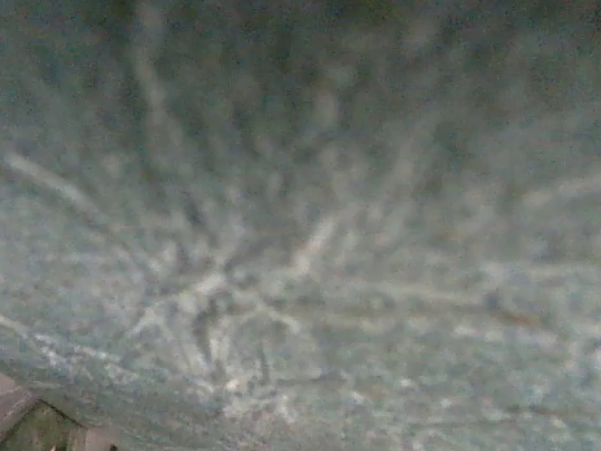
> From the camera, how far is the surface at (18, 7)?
3.0cm
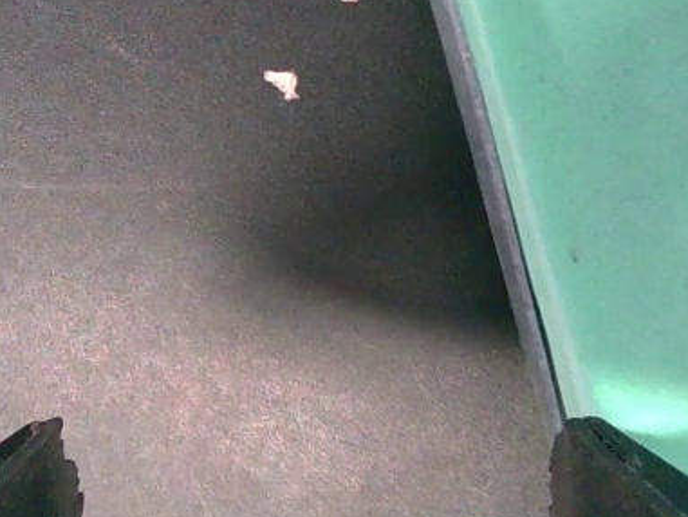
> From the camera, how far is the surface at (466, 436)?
13.2cm
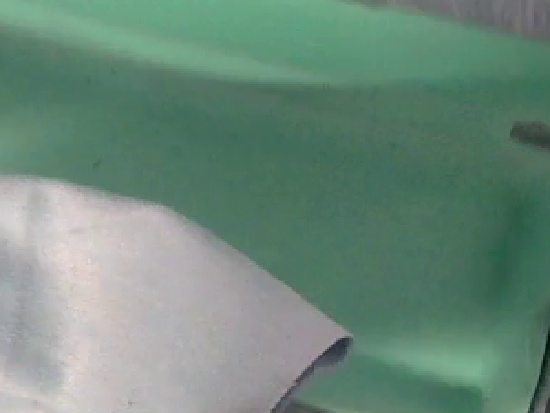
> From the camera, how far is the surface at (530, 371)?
14.5cm
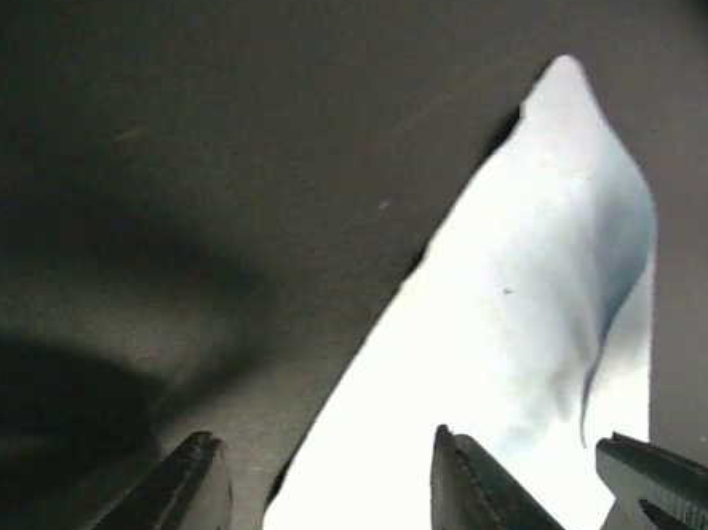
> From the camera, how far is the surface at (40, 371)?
8.6cm
